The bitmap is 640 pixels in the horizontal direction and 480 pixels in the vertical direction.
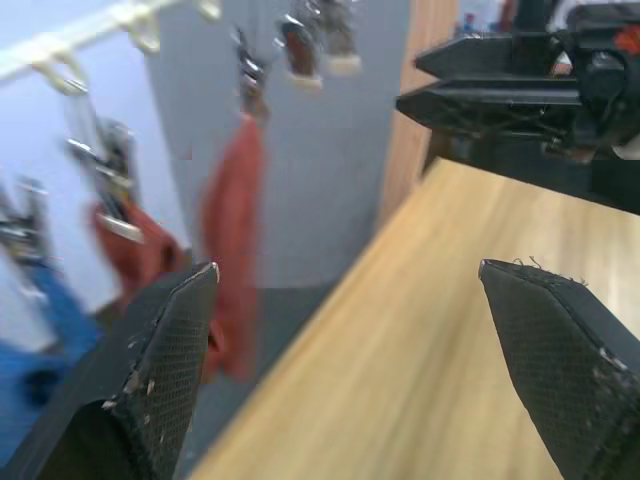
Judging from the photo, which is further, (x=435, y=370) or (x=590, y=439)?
(x=435, y=370)

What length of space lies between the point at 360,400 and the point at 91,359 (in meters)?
0.26

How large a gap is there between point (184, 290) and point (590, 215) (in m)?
0.55

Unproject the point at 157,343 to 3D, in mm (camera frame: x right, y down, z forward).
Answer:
(-27, 18, 66)

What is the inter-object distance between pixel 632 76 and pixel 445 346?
0.784 feet

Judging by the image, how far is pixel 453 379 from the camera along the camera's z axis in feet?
1.00

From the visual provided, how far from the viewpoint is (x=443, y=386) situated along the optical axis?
0.990 feet

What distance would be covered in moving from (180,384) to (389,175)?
1.566 feet

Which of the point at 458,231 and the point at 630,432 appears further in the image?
the point at 458,231

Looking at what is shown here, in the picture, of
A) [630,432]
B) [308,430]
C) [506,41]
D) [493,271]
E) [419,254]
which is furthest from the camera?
[419,254]

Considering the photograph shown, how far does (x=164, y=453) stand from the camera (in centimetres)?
6.7

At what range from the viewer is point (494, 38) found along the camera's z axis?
0.19 m

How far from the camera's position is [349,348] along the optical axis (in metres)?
0.32

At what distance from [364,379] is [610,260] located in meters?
0.32

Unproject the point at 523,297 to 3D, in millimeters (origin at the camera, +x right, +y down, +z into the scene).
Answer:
(45, 13, 85)

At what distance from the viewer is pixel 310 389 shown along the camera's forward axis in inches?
11.54

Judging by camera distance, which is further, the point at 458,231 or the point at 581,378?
the point at 458,231

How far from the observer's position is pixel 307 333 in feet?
1.08

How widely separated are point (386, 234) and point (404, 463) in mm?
235

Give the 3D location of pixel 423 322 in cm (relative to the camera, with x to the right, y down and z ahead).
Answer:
(9.3, 7.6, 34.7)

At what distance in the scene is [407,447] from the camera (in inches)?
10.48

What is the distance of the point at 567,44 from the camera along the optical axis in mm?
166

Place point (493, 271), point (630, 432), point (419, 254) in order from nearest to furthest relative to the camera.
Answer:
point (630, 432) < point (493, 271) < point (419, 254)
